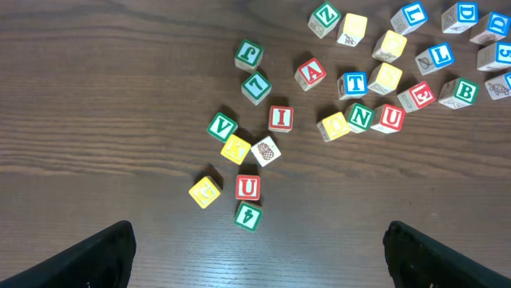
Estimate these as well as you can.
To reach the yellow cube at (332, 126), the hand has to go right.
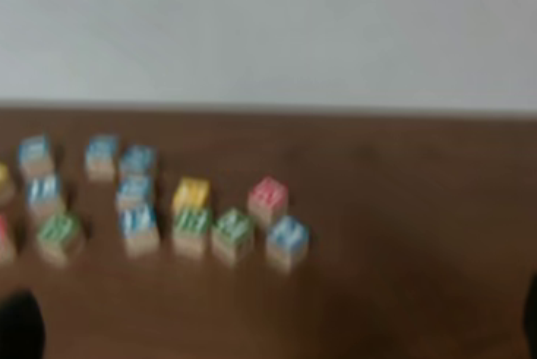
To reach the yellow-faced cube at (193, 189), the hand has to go left.
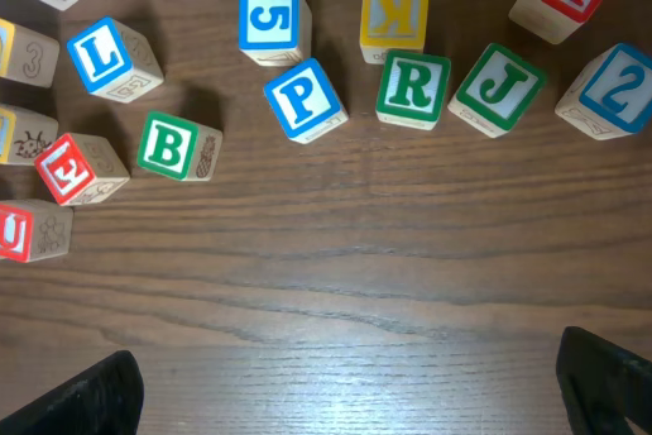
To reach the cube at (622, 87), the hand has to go right.
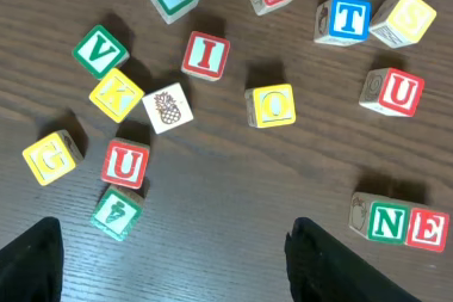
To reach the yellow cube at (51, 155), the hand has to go left.
